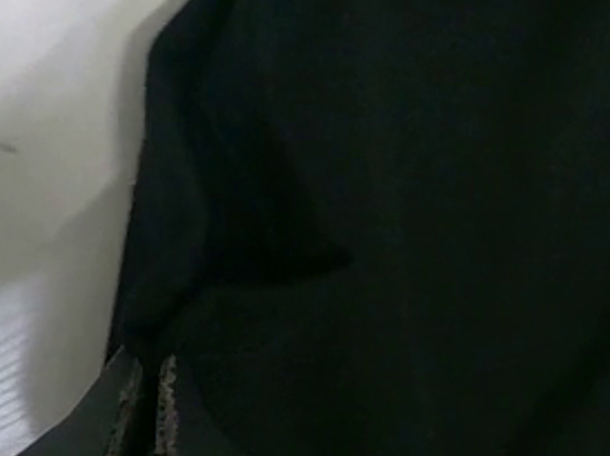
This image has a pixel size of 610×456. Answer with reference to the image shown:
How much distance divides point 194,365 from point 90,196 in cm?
4.2

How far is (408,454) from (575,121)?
9.0 cm

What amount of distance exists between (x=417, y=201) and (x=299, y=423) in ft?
0.186

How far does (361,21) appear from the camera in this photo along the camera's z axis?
0.603 feet

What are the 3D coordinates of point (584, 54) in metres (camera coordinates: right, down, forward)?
(0.066, -0.041, 0.220)

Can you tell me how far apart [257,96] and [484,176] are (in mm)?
66

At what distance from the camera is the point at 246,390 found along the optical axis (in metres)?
0.187

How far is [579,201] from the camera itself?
0.231m

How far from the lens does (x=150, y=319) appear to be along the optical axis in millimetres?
171

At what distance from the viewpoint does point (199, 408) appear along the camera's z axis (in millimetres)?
108

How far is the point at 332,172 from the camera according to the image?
185 millimetres

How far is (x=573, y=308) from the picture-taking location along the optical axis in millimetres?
240

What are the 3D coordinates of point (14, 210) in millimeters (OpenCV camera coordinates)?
(-54, -3, 158)

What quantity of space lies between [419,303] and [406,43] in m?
0.060

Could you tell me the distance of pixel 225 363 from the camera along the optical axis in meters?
0.184

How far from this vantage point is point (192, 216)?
0.565 ft

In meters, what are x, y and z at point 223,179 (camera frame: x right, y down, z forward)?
(-0.017, -0.010, 0.177)
